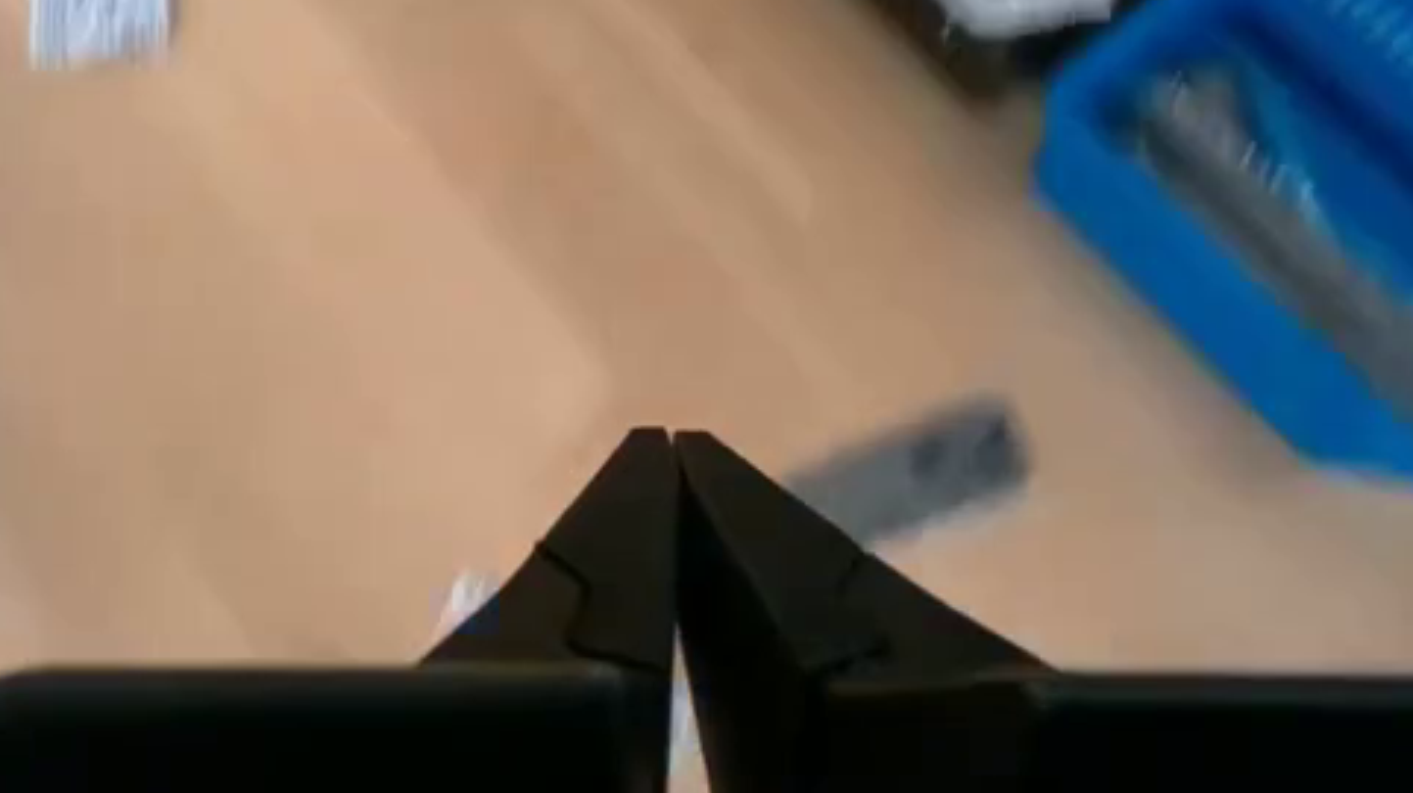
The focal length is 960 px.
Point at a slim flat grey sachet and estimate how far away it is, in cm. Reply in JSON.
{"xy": [906, 471], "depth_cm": 29.9}
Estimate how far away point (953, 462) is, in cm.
29.9
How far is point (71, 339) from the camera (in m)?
0.32
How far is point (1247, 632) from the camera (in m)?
0.28
